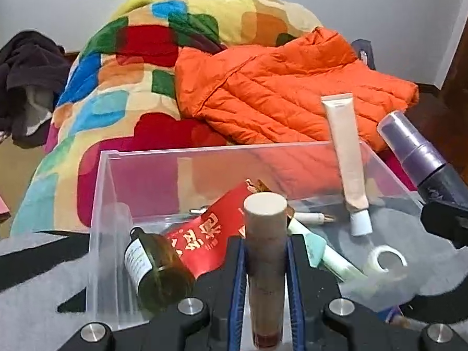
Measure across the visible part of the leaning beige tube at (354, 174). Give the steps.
Actual span ≈ 14.4 cm
Opposite edges: (336, 94), (368, 235)
Span in the image = √((368 - 336)² + (235 - 94)²) = 145 px
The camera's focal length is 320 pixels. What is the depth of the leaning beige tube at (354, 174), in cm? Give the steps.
Depth = focal length · actual span / span in the image = 320 · 14.4 / 145 = 31.8 cm
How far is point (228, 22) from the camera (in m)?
0.810
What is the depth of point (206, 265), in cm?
24.6
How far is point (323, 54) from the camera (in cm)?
66.7
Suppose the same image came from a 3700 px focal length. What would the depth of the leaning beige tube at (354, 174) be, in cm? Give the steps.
Depth = focal length · actual span / span in the image = 3700 · 14.4 / 145 = 367.4 cm
